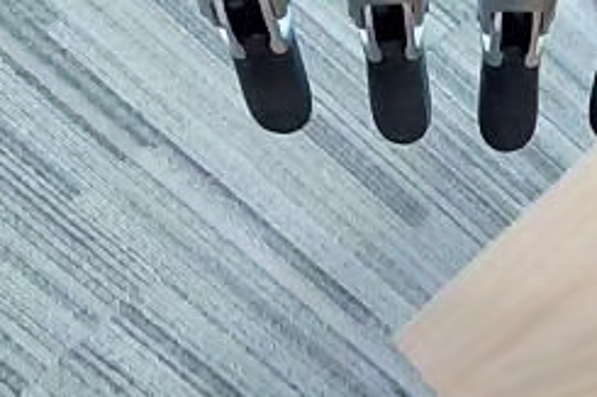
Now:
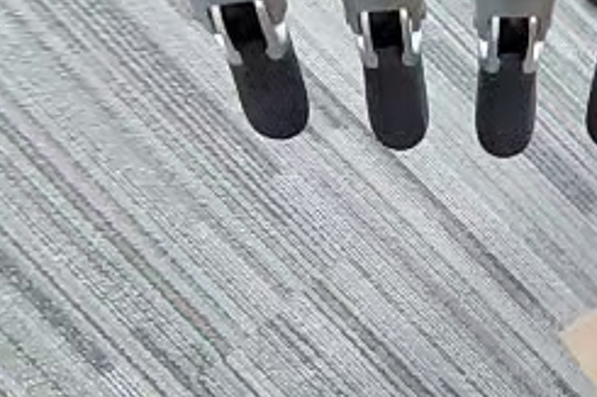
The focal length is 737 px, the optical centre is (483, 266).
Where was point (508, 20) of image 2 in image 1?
on the gripper
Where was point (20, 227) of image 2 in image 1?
out of view
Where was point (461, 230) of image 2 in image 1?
[285, 244]
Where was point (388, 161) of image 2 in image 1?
[203, 180]
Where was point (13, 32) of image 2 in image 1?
out of view
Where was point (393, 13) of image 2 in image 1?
on the gripper
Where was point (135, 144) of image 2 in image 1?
out of view
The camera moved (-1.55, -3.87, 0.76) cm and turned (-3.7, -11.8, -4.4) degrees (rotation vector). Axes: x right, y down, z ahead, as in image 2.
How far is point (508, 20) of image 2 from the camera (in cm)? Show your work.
Match in image 1: it moves with the camera, so can't triangulate
Estimated depth ≈ 15.3 cm
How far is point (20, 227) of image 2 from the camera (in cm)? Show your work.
Match in image 1: out of view, so can't triangulate
Estimated depth ≈ 56.3 cm
